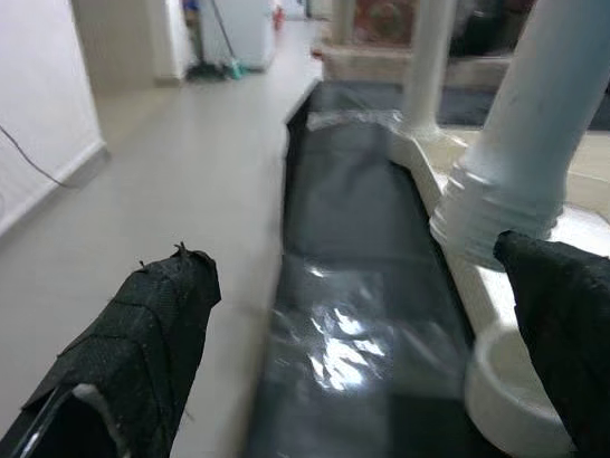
how much deeper in the frame is the spot at <454, 173> than the spot at <542, 335>
Answer in a sentence.
Answer: Depth difference is 10.3 cm.
Tell me the distance from the viewpoint to the spot at <367, 261>. Tell me briefly.
Answer: About 34.5 cm from the camera.
Estimate the distance from the camera to the spot at <484, 188>. Tell me briefly.
Answer: Estimated at 17.3 cm.
How far is the spot at <346, 201> from where the picture was taken? Tell me briefly.
Answer: Roughly 42.8 cm from the viewpoint.
Camera distance of the spot at <175, 380>? Tell me briefly.
Answer: Around 8.1 cm.
Can you tell how far the spot at <385, 322> is from the camera? Answer in a sentence.
Answer: It's about 28.9 cm away.
